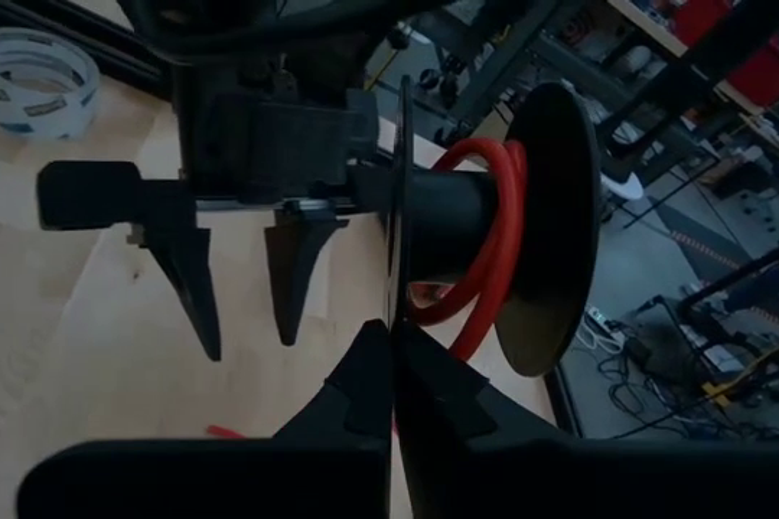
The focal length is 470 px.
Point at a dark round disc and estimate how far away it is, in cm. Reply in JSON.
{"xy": [551, 127], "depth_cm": 11.5}
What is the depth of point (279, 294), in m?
0.284
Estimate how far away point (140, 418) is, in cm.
32.9
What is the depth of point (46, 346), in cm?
32.5
